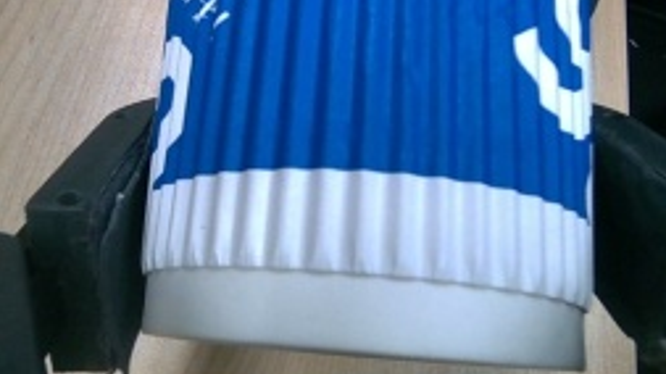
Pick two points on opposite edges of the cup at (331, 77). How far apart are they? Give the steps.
Physical size ≈ 5.0 cm
Opposite edges: (164, 77), (588, 77)
Apparent size = 588 - 164 = 424 px
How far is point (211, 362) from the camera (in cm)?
14.0
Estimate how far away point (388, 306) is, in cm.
5.4
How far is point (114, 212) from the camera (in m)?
0.070
